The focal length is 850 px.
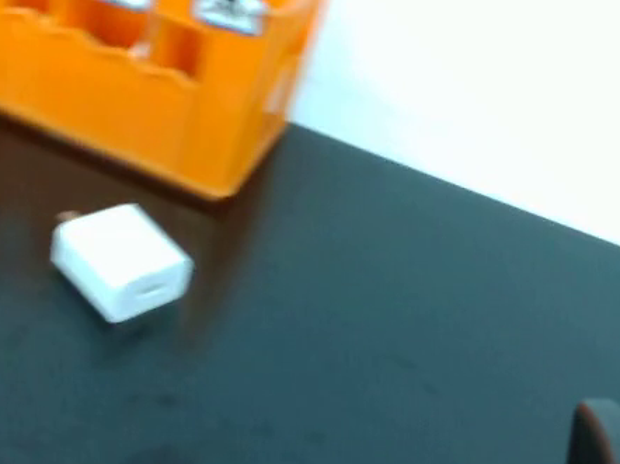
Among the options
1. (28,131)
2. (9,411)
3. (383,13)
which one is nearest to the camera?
(9,411)

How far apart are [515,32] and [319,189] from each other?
0.560 ft

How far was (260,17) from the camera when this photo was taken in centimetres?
46.1

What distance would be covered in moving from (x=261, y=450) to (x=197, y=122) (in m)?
0.207

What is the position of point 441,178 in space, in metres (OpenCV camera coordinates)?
(0.099, -0.040, 0.647)

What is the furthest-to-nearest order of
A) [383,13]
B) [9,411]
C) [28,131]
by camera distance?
[383,13] > [28,131] > [9,411]

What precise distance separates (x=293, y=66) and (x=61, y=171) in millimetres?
167

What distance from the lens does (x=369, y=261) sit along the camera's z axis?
1.756 ft

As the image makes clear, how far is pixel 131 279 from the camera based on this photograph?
0.420 meters

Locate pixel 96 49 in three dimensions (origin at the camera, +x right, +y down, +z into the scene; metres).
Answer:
(-0.126, -0.108, 0.503)

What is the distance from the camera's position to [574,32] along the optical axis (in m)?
0.575

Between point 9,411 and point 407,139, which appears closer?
point 9,411

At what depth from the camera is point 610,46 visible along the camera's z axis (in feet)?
1.883

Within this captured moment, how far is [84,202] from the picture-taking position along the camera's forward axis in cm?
50.1

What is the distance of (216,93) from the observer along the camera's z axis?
49.5cm

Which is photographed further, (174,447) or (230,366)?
(230,366)

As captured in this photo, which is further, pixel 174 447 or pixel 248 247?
pixel 248 247

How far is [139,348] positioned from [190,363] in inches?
1.03

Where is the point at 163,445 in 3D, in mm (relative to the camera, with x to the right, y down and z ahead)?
(-66, 96, 382)

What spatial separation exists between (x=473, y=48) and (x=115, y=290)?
318 millimetres

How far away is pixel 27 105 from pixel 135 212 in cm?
13.5

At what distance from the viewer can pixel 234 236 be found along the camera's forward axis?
1.695 ft

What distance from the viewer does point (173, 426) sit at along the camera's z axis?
1.284 ft
